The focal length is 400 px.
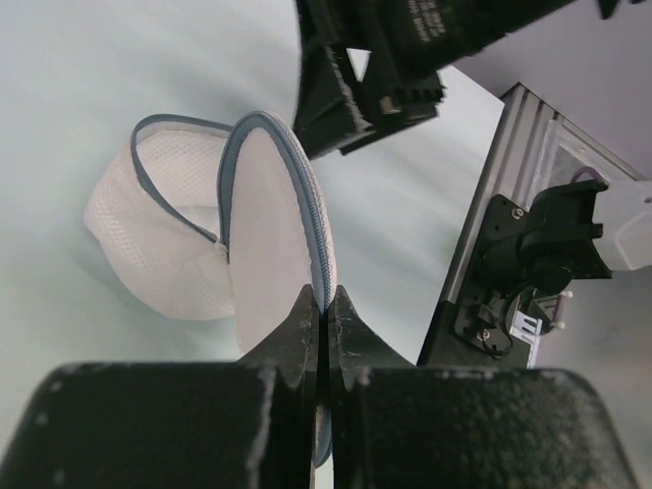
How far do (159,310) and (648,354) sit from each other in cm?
60.0

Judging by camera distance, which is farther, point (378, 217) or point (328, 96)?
point (378, 217)

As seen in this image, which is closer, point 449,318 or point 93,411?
point 93,411

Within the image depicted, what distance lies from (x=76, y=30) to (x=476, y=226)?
474mm

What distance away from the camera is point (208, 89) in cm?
41.2

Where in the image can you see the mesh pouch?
(168, 256)

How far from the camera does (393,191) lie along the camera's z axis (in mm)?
455

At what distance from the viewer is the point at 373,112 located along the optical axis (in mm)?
237

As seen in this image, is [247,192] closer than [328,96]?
Yes

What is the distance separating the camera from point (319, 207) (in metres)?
0.128

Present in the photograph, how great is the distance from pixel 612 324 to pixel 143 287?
1.834 ft

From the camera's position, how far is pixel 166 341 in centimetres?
32.5

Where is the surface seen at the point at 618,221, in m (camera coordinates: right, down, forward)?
(0.229, -0.017, 0.305)

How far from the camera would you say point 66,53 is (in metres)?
0.374

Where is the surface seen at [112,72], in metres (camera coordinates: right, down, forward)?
(-0.208, -0.166, 0.383)

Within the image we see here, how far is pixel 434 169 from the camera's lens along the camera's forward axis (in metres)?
0.487

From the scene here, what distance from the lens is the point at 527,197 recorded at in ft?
1.712

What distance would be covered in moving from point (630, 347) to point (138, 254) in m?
0.591
